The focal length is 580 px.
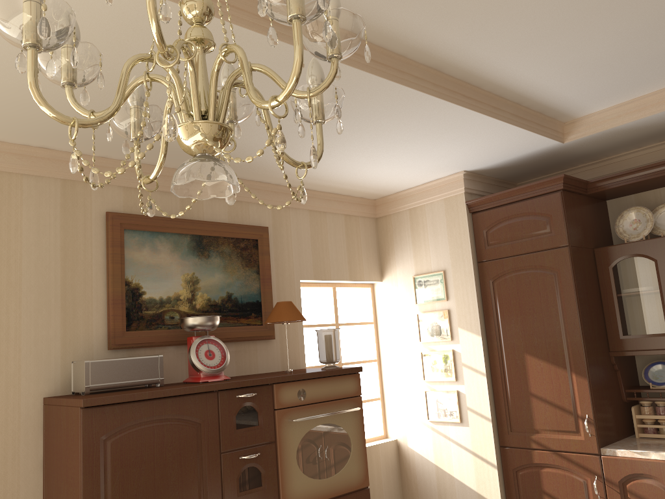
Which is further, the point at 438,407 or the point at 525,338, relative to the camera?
the point at 438,407

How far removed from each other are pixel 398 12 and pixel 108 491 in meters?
2.09

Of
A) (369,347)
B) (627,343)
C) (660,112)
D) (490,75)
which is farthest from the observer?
(369,347)

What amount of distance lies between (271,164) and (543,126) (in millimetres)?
1499

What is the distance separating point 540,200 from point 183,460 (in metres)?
2.36

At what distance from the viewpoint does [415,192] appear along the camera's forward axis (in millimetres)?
3956

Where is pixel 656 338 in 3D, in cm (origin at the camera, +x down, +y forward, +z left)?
(48, 311, -175)

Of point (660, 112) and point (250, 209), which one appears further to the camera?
point (250, 209)

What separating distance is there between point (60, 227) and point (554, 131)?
2.62 meters

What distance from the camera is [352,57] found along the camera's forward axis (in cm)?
215

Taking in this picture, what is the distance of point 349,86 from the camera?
91.7 inches

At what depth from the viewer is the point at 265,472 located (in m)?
2.71

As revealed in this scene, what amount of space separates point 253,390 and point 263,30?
1.64 m

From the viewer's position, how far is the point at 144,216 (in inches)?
118

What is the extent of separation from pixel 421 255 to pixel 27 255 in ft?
7.81

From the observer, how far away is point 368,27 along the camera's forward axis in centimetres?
209

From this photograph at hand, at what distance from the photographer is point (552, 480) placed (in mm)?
3197

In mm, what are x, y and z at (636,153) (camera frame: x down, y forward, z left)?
(-582, 3497, -1848)

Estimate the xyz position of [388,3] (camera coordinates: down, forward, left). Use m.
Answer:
(-0.83, 1.95, -0.19)

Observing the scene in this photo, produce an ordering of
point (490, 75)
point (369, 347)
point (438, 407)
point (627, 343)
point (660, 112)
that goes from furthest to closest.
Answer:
1. point (369, 347)
2. point (438, 407)
3. point (627, 343)
4. point (660, 112)
5. point (490, 75)

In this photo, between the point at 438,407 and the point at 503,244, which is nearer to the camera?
the point at 503,244

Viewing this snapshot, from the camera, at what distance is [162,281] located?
302cm

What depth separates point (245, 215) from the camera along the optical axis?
3.48m
